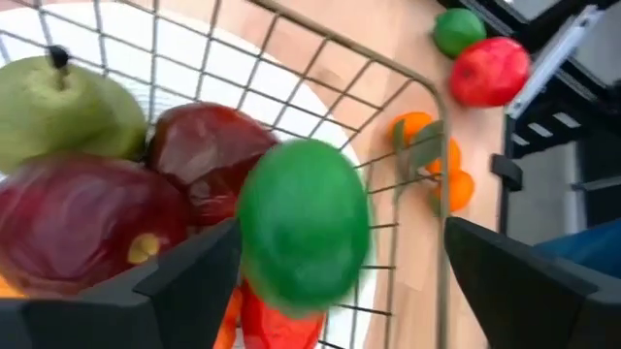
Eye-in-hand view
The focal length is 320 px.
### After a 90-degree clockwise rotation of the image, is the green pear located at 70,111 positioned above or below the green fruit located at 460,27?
Above.

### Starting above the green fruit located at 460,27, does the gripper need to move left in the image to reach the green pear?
Yes.

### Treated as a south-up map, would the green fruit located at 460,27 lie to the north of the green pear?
No.

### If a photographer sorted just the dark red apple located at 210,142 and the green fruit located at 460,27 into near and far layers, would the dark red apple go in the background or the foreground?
The foreground.

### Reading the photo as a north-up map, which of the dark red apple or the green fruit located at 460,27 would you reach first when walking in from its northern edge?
The green fruit.

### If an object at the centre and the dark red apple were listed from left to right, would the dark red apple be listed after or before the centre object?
Before.

